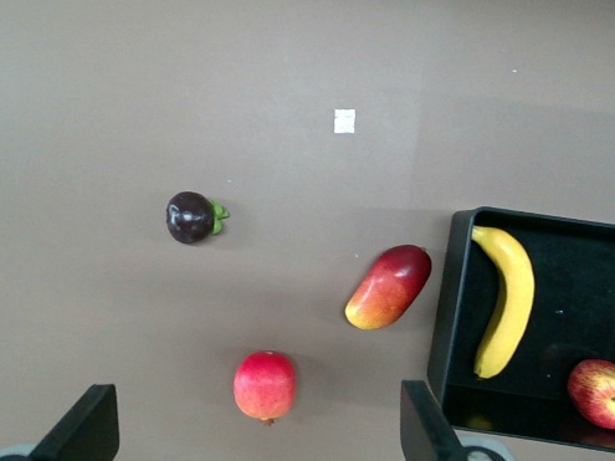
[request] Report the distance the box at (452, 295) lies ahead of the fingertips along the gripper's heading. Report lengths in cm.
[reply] 36.8
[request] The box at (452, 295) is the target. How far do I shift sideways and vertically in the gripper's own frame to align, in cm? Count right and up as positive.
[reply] 18.9, -6.3
